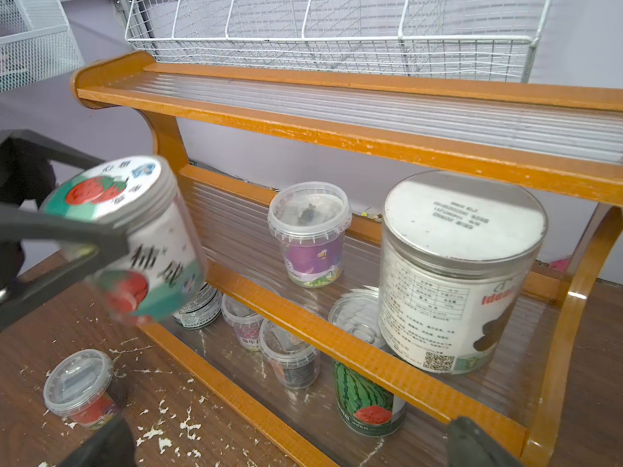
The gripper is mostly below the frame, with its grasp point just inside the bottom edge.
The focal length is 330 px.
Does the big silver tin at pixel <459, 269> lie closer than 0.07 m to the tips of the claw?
no

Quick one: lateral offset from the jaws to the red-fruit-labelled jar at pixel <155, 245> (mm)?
82 mm left

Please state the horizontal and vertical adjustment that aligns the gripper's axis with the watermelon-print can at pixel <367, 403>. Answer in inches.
2.7 in right, 6.1 in down

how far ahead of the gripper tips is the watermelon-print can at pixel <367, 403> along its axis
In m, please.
0.143 m

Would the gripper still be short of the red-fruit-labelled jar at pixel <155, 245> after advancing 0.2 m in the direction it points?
no

